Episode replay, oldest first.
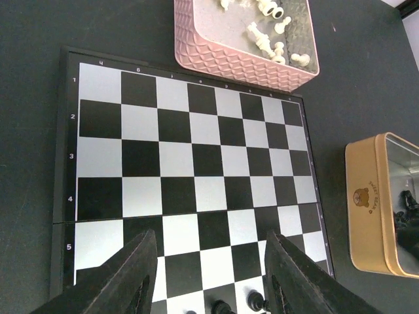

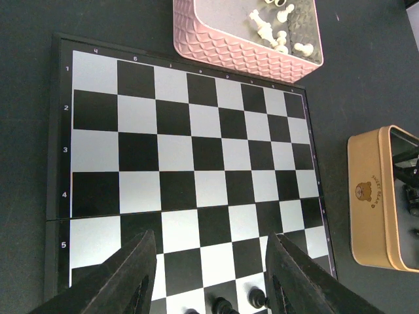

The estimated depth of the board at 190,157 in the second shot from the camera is 22.6 cm.
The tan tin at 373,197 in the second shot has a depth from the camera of 32.1 cm.
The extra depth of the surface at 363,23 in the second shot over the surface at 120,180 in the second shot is 29.5 cm.
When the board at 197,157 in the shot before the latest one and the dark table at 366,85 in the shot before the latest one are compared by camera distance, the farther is the dark table.
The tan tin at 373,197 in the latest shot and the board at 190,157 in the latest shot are 24.7 cm apart.
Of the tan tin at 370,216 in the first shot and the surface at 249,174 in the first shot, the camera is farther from the tan tin at 370,216 in the first shot.
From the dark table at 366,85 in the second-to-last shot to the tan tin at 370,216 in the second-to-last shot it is 26.5 cm.
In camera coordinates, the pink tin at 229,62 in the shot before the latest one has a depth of 27.2 cm.
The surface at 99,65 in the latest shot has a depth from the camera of 20.5 cm.
